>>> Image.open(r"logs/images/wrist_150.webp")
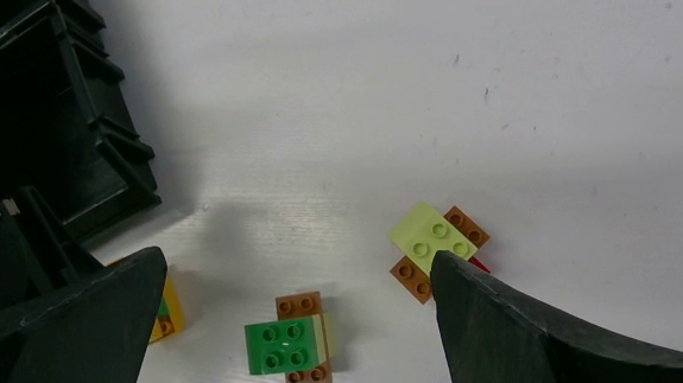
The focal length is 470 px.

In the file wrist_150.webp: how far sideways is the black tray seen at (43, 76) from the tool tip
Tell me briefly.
It comes to 25 centimeters to the left.
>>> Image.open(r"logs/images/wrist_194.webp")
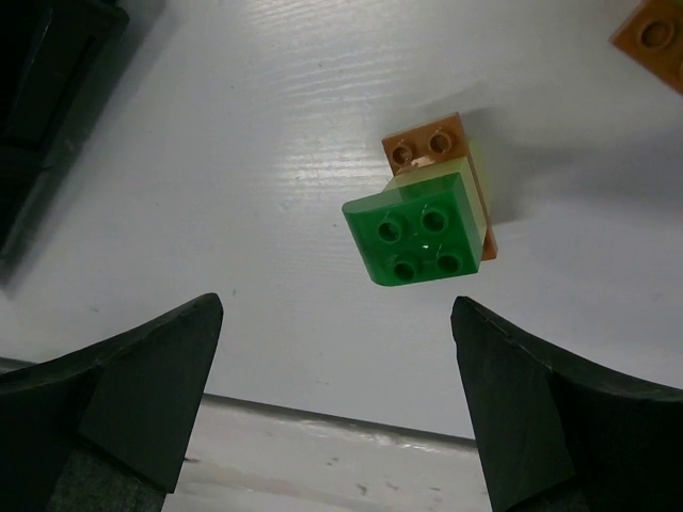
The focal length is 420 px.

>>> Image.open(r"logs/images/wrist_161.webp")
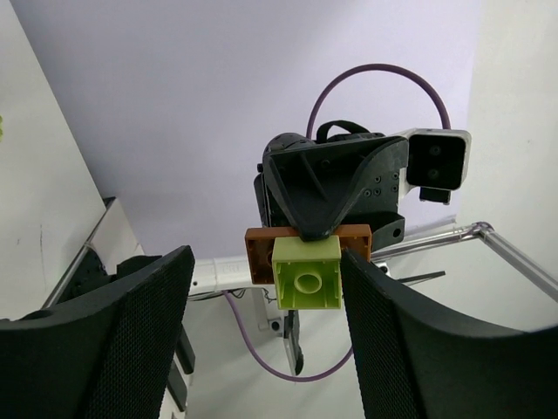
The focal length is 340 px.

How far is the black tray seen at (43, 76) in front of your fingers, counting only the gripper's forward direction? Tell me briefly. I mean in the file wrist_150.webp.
29 centimeters or so.
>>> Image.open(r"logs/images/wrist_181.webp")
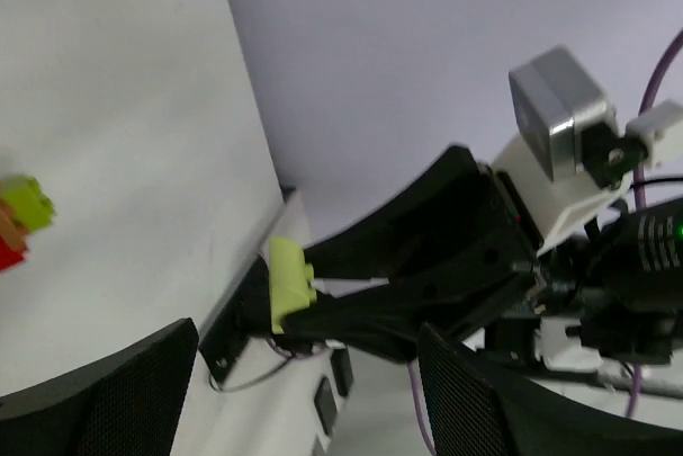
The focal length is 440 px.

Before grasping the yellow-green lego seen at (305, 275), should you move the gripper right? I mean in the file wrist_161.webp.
yes
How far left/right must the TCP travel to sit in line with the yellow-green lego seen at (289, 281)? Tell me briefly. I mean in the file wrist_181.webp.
1 centimeter to the left.
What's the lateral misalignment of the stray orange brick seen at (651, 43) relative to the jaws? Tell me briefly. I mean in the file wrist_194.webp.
10 centimeters to the right, more or less.
